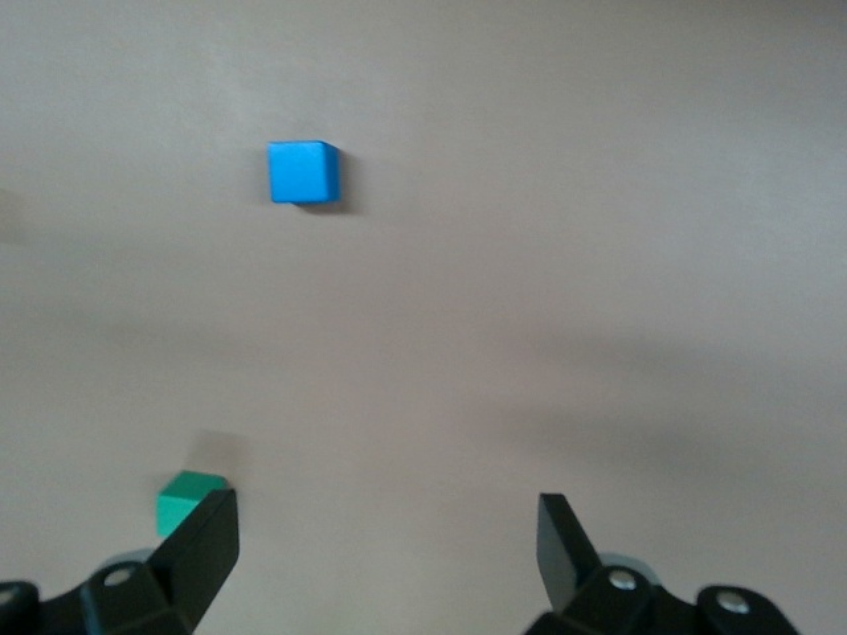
If the left and right halves of the photo were swapped, would the green cube at (x=189, y=488) end up in the right half?
yes
If each half of the frame held a separate inventory, which half's inventory, right or left, would contain the green cube at (x=189, y=488)?
left
Moving your eyes upward from the bottom of the picture, which do you hit first: the green cube at (x=189, y=488) or the blue block at (x=301, y=166)?
the green cube
